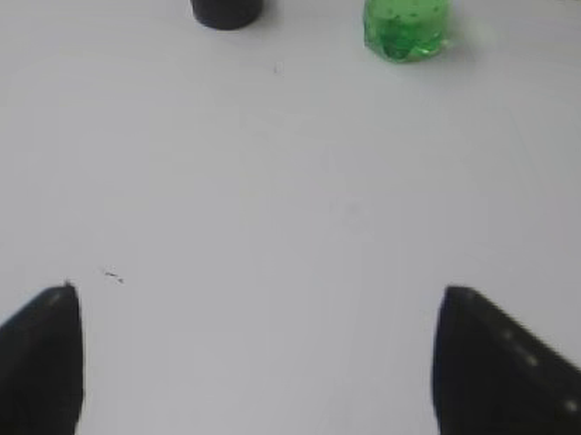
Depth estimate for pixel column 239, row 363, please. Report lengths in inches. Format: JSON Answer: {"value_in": 13.5}
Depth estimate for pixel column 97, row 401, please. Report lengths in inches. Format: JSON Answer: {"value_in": 12.9}
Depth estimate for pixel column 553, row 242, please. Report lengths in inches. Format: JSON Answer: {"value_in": 15.5}
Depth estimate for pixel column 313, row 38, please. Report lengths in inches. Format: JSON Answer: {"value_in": 19.8}
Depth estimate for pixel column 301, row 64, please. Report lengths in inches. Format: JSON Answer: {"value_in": 19.0}
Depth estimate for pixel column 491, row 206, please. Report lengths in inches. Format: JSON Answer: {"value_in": 16.0}
